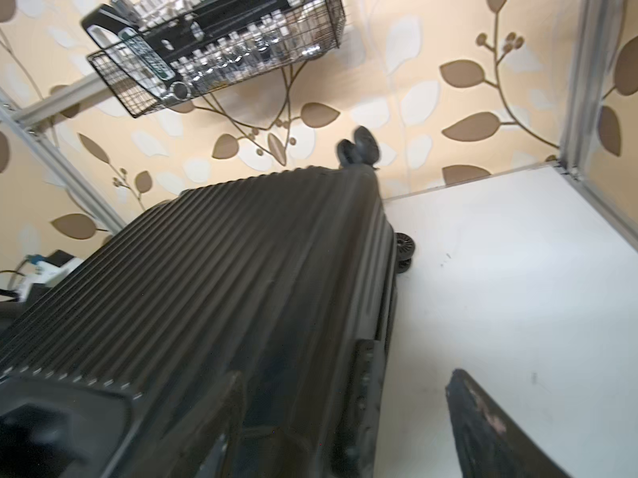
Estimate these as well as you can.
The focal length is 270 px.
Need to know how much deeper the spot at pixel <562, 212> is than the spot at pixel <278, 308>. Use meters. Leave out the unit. 0.223
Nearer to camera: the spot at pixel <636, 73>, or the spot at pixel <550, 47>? spot at pixel <636, 73>
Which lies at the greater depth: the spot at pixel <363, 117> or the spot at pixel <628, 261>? spot at pixel <363, 117>
